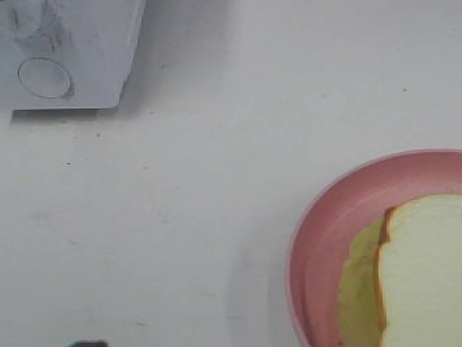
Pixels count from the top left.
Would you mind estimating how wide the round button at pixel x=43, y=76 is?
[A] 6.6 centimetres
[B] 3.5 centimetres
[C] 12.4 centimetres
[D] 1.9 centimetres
B
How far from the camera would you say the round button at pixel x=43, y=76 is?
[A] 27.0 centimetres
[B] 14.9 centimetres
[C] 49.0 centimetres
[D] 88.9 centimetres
C
